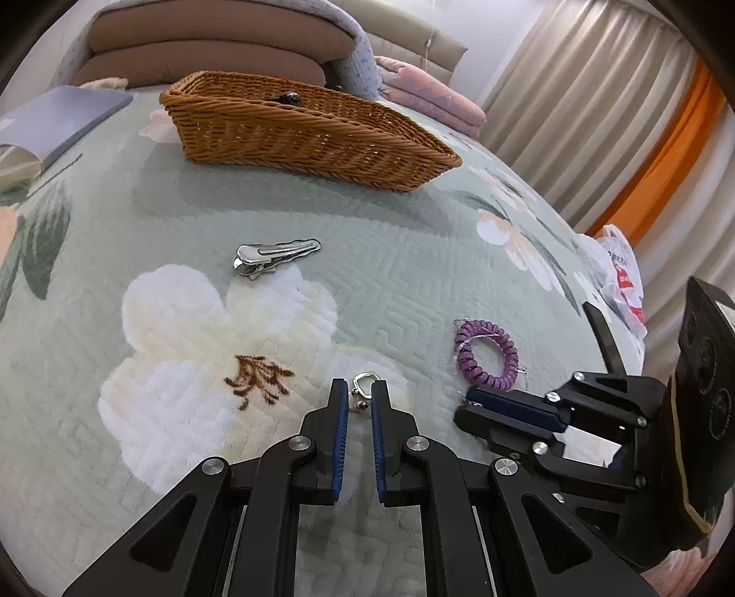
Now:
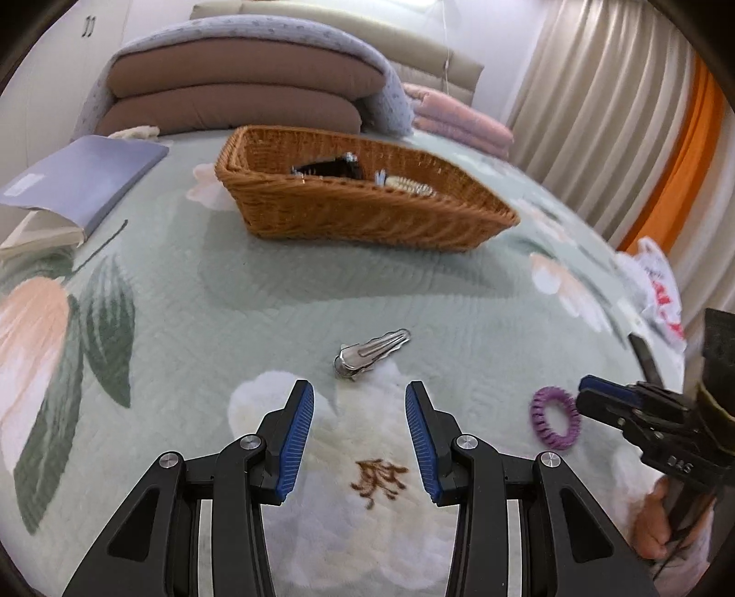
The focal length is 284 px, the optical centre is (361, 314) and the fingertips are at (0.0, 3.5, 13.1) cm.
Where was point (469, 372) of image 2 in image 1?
[385, 290]
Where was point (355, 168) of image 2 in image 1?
[294, 101]
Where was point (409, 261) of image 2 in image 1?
[337, 190]
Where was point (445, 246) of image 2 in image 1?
[381, 183]
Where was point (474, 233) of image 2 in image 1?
[411, 169]
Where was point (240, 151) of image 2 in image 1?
[190, 88]
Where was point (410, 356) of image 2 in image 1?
[317, 265]
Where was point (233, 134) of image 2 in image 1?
[188, 76]
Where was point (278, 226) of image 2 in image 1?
[211, 148]
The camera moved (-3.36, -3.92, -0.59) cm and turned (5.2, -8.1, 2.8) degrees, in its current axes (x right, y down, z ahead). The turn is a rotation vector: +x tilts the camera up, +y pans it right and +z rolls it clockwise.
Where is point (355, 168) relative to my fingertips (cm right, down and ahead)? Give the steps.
Same point in image 1: (294, 101)
Lens distortion: too large to triangulate
Estimated depth ~ 22.2 cm
Right of the camera ~ -0.6 cm
Down from the camera ~ -12.6 cm
Offset = (right, down, depth) - fingertips = (-0.6, -12.6, 22.2) - (0.0, 3.5, 13.1) = (-0.6, -16.1, 9.1) cm
Is that point where the fingertips would close? no
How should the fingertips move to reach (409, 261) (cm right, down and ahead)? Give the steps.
Same point in image 1: (337, 190)
Lens distortion: too large to triangulate
Estimated depth ~ 24.3 cm
Right of the camera = (x - centre x) * depth / focal length = (409 - 361) * 24.3 / 284 = 4.1 cm
Down from the camera = (y - centre y) * depth / focal length = (261 - 314) * 24.3 / 284 = -4.5 cm
Offset = (right, down, depth) - fingertips = (4.1, -4.5, 24.3) - (0.0, 3.5, 13.1) = (4.1, -8.0, 11.2) cm
Is that point where the fingertips would close? no
